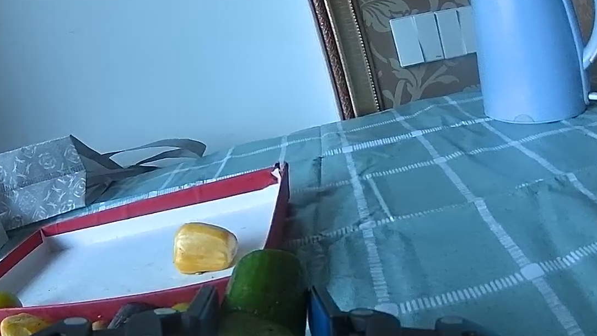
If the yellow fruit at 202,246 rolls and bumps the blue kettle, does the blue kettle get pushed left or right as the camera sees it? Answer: right
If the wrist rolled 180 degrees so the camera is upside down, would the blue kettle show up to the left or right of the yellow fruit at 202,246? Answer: left
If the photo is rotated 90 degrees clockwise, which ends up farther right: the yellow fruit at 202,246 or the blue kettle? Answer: the blue kettle
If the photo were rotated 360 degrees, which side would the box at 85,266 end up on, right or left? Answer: left
